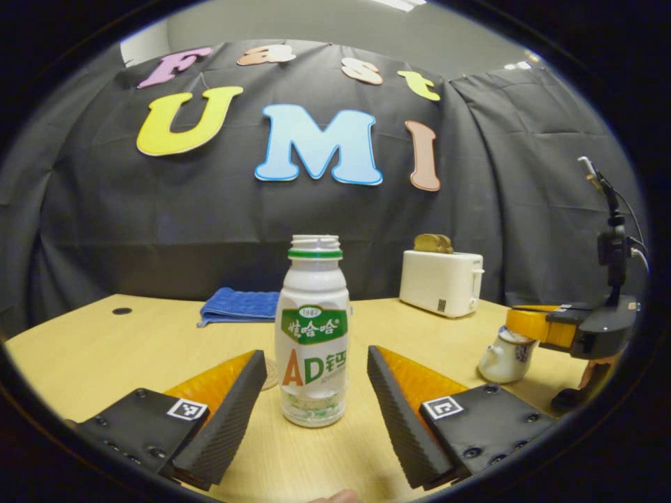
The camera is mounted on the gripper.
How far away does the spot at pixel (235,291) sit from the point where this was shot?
0.558 m

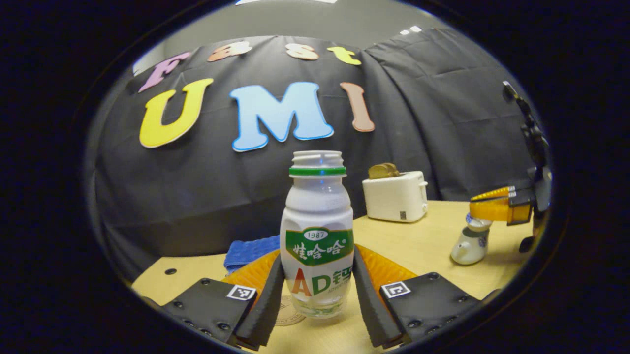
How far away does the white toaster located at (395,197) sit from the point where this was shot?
0.405 m

